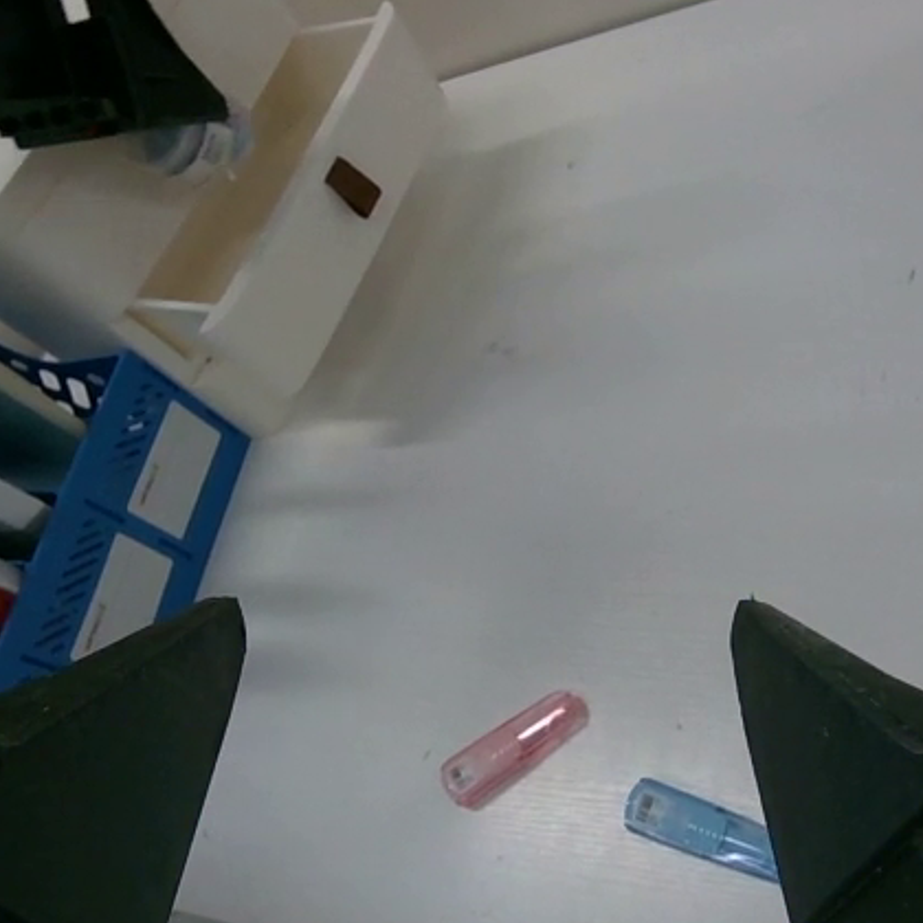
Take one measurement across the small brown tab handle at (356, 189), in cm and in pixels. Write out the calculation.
Real span ≈ 3.8 cm
Edge pixels: (331, 164), (375, 208)
Apparent span = √((375 − 331)² + (208 − 164)²) = 62 px
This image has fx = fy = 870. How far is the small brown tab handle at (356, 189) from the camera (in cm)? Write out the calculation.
Depth = focal length × real span ÷ apparent span = 870 × 3.8 ÷ 62 = 53.3 cm
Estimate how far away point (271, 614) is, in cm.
58.7
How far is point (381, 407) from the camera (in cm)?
62.6
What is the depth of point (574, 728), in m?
0.454
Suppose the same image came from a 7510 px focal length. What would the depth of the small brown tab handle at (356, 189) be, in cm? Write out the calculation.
Depth = focal length × real span ÷ apparent span = 7510 × 3.8 ÷ 62 = 460.3 cm
